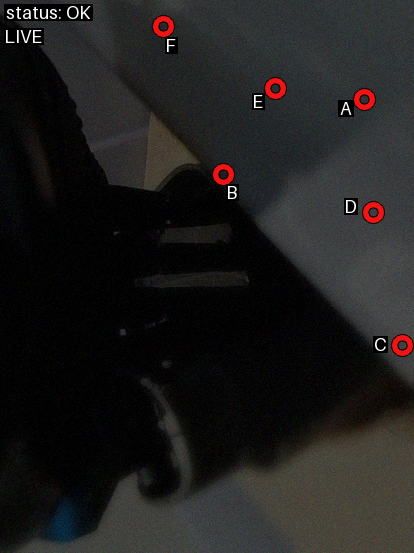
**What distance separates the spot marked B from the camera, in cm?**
8.3 centimetres.

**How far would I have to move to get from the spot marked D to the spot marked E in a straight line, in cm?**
4.3 centimetres.

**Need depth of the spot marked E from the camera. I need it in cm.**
8.5 centimetres.

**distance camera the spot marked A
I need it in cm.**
6.9 centimetres.

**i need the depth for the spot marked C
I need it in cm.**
6.1 centimetres.

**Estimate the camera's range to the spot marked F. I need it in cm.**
10.2 centimetres.

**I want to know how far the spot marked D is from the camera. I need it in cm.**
6.5 centimetres.

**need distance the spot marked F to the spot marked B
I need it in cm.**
5.4 centimetres.

